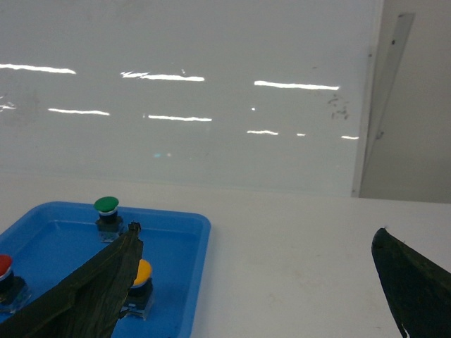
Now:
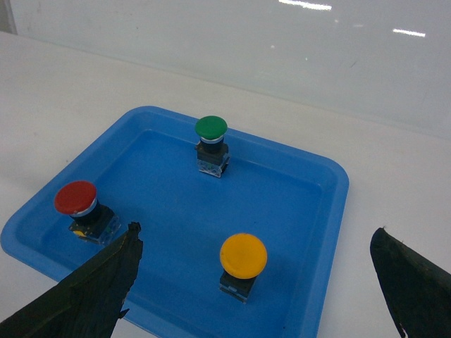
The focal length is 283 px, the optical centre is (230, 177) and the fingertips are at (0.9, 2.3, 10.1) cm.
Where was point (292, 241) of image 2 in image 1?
[176, 273]
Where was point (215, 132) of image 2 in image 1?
[109, 205]
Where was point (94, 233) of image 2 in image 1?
[7, 299]
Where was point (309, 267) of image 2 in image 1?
[188, 283]
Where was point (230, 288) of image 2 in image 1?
[130, 305]
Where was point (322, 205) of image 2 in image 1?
[196, 244]
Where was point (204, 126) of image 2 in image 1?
[100, 203]
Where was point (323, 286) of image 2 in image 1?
[196, 290]
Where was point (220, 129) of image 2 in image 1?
[114, 204]
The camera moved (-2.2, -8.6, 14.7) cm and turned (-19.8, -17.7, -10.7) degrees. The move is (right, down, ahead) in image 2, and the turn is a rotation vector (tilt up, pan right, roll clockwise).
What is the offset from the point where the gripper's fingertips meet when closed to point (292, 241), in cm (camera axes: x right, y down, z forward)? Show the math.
Same point in image 1: (176, 273)
Lens distortion: small
With the camera's turn undone = (176, 273) rotated by (19.8, 17.7, 10.7) degrees = (258, 168)
Disparity in y = 168 - 241 = -73 px
Pixels from centre = 168 - 177 = -9 px
Depth = (focal length · move down - pixels from centre · move ahead) / disparity = (283 · (-8.6) - (-9) · 14.7) / (-73) = (-2433.8 - (-132.3)) / (-73) = -2301.5 / (-73) = 31.5 cm
Right of the camera = (x - centre x) · depth / focal length = (292 - 230) · 31.5 / 283 = 6.9 cm
Down from the camera = (y - centre y) · depth / focal length = (241 - 177) · 31.5 / 283 = 7.1 cm
Offset = (right, down, depth) - fingertips = (6.9, 7.1, 31.5) - (0.9, 2.3, 10.1) = (6.0, 4.8, 21.4) cm
Between the fingers? no
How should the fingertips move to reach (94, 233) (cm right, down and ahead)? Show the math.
Same point in image 1: (7, 299)
Lens distortion: small
With the camera's turn undone = (7, 299) rotated by (19.8, 17.7, 10.7) degrees = (126, 157)
Disparity in y = 157 - 233 = -76 px
Pixels from centre = 157 - 177 = -20 px
Depth = (focal length · move down - pixels from centre · move ahead) / disparity = (283 · (-8.6) - (-20) · 14.7) / (-76) = (-2433.8 - (-294)) / (-76) = -2139.8 / (-76) = 28.2 cm
Right of the camera = (x - centre x) · depth / focal length = (94 - 230) · 28.2 / 283 = -13.6 cm
Down from the camera = (y - centre y) · depth / focal length = (233 - 177) · 28.2 / 283 = 5.6 cm
Offset = (right, down, depth) - fingertips = (-13.6, 5.6, 28.2) - (0.9, 2.3, 10.1) = (-14.5, 3.3, 18.1) cm
Between the fingers? no
